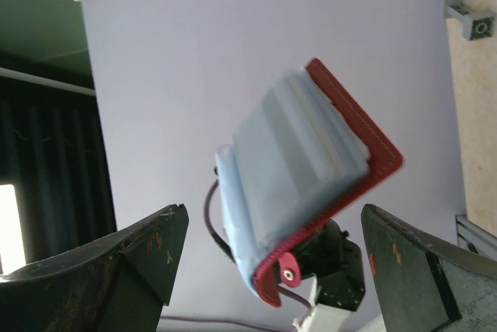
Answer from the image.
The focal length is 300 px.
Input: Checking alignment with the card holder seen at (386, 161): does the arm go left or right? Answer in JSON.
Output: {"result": "right"}
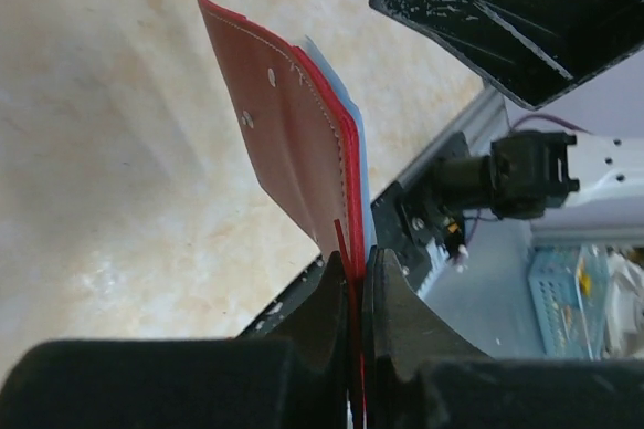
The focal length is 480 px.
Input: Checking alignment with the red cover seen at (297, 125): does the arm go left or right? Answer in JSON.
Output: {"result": "left"}
